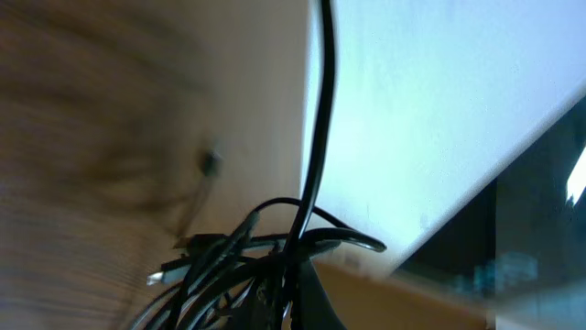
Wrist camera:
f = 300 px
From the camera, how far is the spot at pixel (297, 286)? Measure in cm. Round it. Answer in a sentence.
The camera is separated from the spot at pixel (297, 286) by 7 cm.

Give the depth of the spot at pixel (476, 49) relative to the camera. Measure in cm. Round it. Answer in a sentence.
The spot at pixel (476, 49) lies at roughly 38 cm from the camera.

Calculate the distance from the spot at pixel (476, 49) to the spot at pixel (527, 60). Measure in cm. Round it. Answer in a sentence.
A straight line from the spot at pixel (476, 49) to the spot at pixel (527, 60) would be 6 cm long.

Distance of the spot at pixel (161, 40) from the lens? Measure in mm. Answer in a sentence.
Relative to the camera, the spot at pixel (161, 40) sits at a depth of 156 mm.

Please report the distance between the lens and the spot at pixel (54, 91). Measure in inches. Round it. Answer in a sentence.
From the lens, the spot at pixel (54, 91) is about 4 in away.

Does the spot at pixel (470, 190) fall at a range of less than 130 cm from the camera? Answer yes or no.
yes

